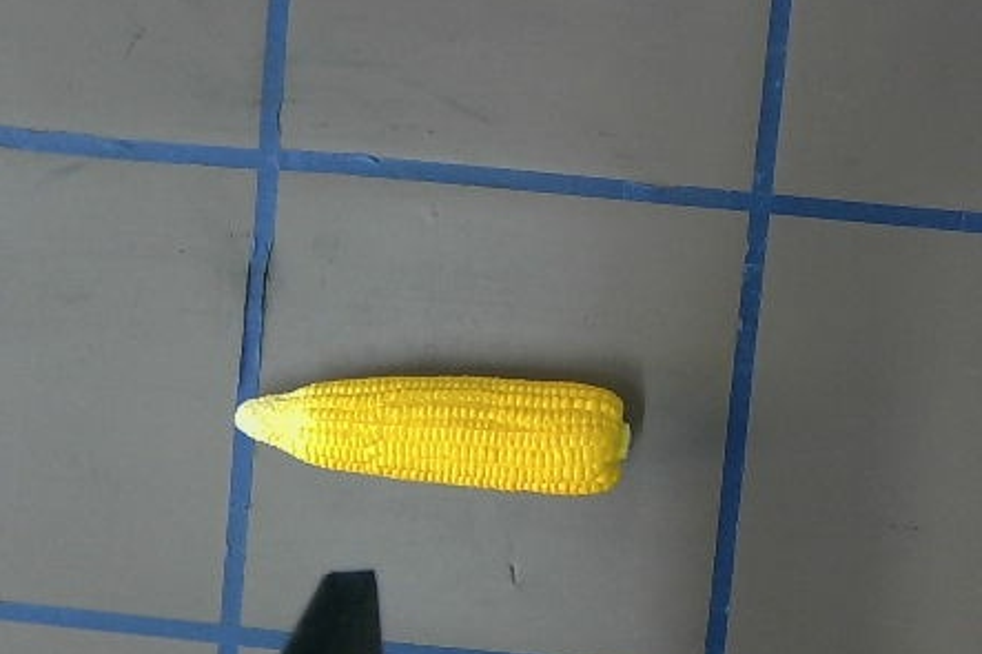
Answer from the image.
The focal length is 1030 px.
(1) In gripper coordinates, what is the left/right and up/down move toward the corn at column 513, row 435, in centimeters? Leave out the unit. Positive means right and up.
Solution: -5.4, -6.8
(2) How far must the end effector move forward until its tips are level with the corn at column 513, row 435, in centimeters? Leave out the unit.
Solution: 29.2
